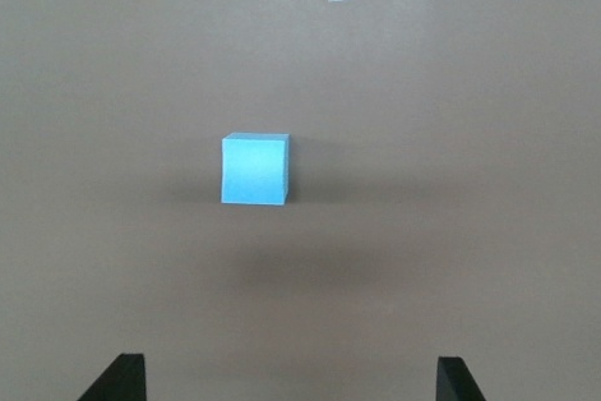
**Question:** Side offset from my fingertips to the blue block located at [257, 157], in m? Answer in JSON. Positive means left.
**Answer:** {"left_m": 0.052}

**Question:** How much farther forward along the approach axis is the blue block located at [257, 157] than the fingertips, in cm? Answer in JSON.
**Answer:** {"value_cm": 29.9}

